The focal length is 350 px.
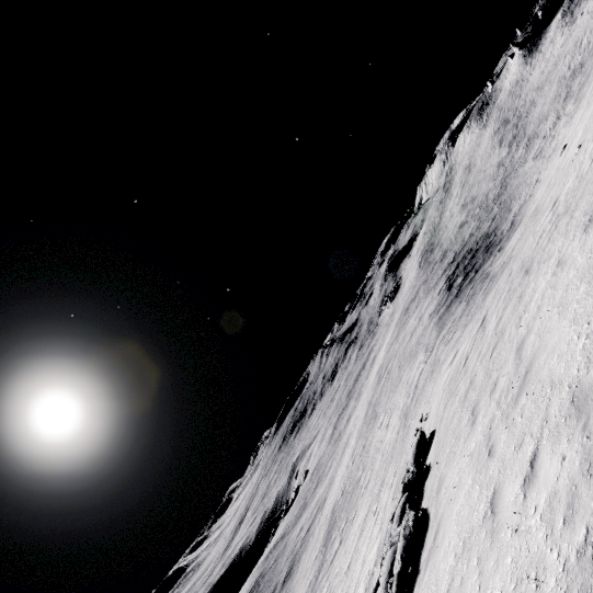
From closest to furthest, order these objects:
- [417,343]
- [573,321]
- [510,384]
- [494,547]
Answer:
[494,547]
[573,321]
[510,384]
[417,343]

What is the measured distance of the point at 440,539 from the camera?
7296 mm

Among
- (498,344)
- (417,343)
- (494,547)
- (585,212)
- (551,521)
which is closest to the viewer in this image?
(551,521)

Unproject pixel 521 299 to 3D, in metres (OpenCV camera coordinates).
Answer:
(6.56, 0.10, 10.58)

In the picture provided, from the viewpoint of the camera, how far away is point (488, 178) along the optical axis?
223 feet

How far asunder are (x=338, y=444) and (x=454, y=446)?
222ft

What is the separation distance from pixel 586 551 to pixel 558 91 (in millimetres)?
65549

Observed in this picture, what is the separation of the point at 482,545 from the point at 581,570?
96.6 inches

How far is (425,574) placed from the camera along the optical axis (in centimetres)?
739

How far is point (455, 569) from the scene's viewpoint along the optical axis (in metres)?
5.77

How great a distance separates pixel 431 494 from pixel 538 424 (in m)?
5.82

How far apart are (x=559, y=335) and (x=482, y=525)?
11.0 ft

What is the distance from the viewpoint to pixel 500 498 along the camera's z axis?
5422 millimetres

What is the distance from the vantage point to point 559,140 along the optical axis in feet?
109

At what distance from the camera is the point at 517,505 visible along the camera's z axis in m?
4.80

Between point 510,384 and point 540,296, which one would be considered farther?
point 540,296

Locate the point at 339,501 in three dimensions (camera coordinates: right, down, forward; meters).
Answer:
(4.64, 22.32, 38.38)

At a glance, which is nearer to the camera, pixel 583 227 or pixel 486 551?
pixel 486 551

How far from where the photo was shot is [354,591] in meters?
20.7

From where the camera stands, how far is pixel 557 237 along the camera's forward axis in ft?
33.8

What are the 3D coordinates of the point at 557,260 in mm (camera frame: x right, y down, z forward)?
(6312, -871, 8819)

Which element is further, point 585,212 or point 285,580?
point 285,580

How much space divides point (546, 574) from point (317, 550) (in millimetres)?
42039
